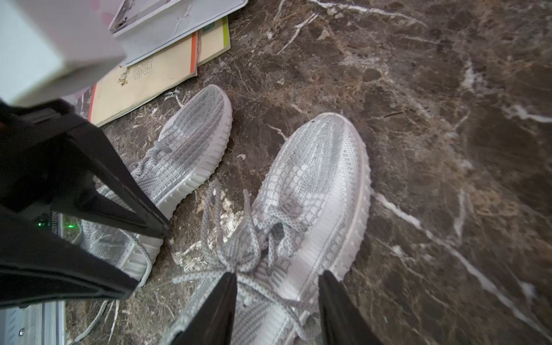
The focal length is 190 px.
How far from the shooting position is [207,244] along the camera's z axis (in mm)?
199

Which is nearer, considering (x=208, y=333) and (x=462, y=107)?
(x=208, y=333)

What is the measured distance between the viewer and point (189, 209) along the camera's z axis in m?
0.24

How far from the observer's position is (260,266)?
5.39 inches

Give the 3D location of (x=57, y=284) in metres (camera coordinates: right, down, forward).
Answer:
(-0.109, 0.052, 0.097)

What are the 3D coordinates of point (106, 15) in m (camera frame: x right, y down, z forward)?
(-0.361, -0.316, 0.415)

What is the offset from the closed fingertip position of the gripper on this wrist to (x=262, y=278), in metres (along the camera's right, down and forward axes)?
(-0.008, 0.017, 0.039)

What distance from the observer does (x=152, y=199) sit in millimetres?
207

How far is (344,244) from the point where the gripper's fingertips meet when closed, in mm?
67

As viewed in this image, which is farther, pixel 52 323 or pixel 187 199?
pixel 52 323

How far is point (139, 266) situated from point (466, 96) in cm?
35.5

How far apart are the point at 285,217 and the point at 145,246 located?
0.550ft

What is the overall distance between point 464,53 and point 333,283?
0.754 ft

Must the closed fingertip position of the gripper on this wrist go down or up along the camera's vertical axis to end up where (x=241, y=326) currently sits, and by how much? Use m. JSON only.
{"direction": "down", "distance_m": 0.045}

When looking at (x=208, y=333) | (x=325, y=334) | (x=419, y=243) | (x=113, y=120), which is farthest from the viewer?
(x=113, y=120)

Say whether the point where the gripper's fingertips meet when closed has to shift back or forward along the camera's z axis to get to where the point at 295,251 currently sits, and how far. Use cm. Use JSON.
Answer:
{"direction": "forward", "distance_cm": 4.5}

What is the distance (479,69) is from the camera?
0.17 m

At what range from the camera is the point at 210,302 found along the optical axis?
7.2 centimetres

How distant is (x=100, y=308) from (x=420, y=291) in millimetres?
347

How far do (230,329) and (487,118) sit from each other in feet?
0.76

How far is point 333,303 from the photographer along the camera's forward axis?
0.07 metres

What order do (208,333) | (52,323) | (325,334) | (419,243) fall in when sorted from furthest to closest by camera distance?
1. (52,323)
2. (419,243)
3. (325,334)
4. (208,333)

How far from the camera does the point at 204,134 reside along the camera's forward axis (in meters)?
0.22

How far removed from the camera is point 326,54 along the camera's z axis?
0.760 ft

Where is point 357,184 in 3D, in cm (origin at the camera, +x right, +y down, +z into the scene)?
(6.5, 0.8, 15.0)

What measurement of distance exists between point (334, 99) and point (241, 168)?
0.13m

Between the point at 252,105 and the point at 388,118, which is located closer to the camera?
the point at 388,118
